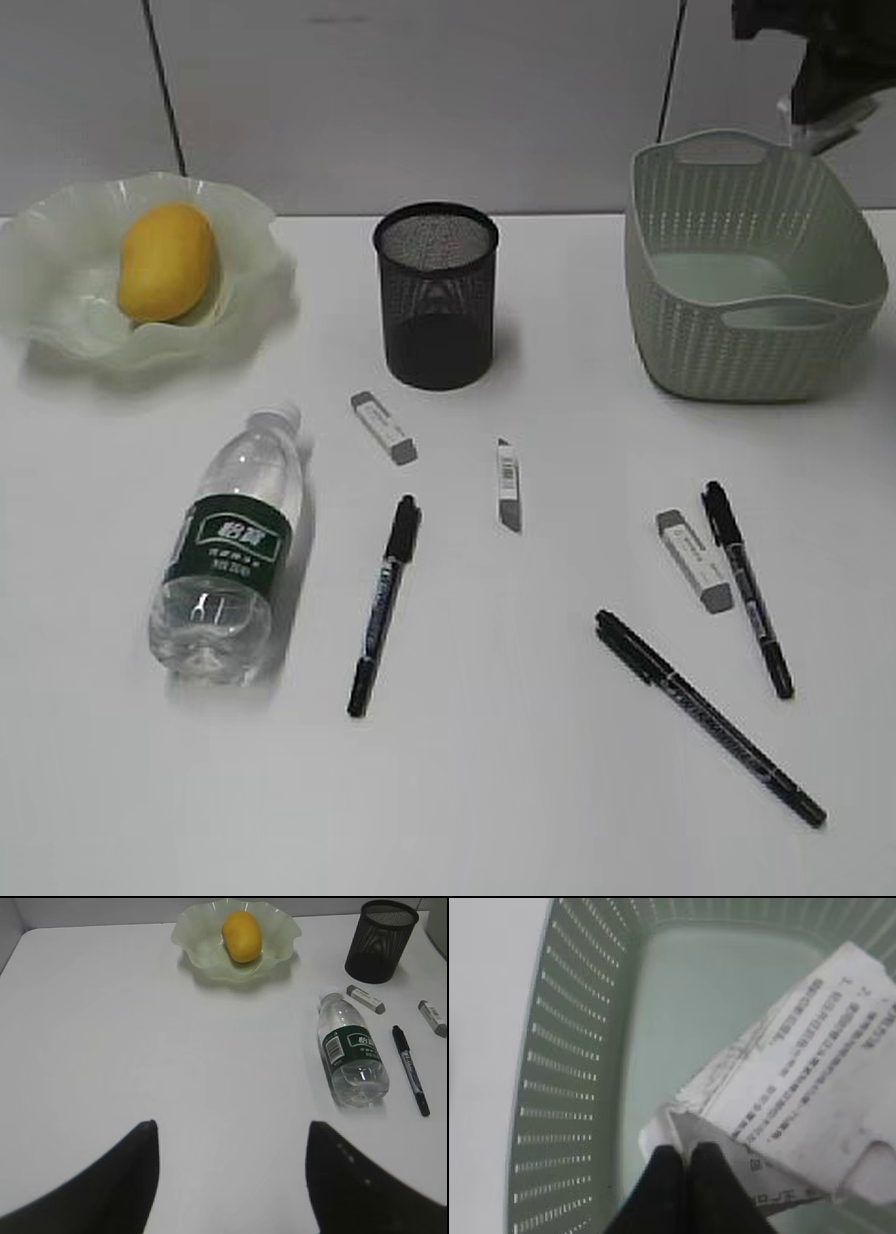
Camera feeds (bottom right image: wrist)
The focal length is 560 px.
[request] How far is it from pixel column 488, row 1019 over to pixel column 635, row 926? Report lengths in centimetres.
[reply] Looks like 9.9 cm.
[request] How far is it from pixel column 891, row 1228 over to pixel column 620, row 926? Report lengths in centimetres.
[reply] Looks like 19.4 cm.
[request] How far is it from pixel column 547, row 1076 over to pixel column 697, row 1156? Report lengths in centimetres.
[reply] Looks like 14.7 cm.
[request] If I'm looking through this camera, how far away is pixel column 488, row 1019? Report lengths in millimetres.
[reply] The camera is 325 mm from pixel column 488, row 1019.
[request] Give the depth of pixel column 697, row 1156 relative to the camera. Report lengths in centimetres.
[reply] Around 11.1 cm.
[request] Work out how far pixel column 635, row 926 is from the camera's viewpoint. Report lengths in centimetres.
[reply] Approximately 31.0 cm.
